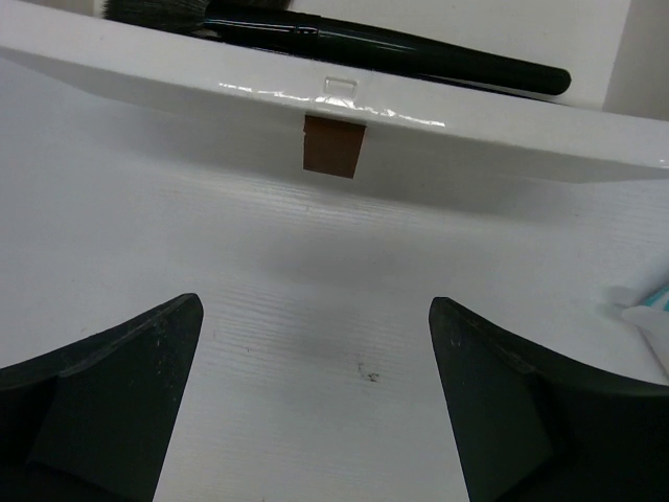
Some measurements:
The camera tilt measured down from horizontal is 86°.
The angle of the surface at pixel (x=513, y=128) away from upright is 89°.
